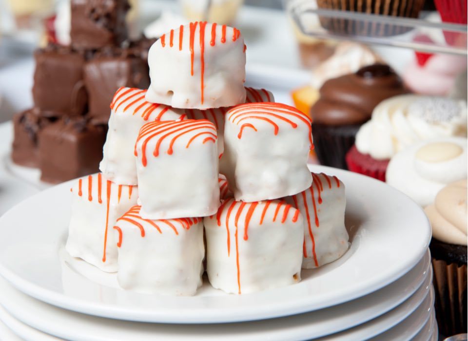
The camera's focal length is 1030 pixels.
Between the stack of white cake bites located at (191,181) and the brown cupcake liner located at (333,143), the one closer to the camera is the stack of white cake bites.
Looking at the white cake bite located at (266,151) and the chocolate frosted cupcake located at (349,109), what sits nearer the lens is the white cake bite.
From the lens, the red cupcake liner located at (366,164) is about 0.644 m away.
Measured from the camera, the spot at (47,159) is 0.670 m away.
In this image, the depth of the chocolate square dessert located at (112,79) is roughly 0.671 m.
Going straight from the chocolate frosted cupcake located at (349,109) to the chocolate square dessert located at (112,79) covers 0.158 m.
